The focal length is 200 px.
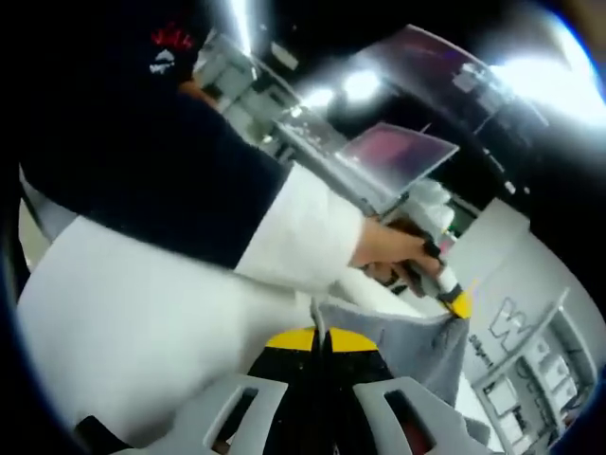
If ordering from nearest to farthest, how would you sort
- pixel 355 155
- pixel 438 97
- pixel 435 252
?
pixel 435 252, pixel 438 97, pixel 355 155

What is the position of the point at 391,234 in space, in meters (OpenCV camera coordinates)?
(0.084, -0.001, 0.213)

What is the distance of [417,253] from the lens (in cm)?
21.0

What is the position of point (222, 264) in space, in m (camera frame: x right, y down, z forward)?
(-0.076, 0.024, 0.150)

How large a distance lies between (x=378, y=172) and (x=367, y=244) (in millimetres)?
284

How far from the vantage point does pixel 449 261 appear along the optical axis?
223.1 cm

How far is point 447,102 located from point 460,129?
8.1 centimetres

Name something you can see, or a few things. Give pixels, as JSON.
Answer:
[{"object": "towel", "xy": [417, 343]}]

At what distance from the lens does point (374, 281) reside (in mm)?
566

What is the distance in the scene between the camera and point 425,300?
2250 millimetres

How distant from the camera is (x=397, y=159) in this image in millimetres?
419

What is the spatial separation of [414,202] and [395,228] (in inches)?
1.86

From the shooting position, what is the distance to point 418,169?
36.2 centimetres

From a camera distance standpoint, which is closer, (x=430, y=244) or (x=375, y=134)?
(x=430, y=244)

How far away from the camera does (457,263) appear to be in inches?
84.02

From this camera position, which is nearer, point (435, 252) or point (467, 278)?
point (435, 252)

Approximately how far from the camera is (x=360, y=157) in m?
0.516

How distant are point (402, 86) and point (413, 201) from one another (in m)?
0.403
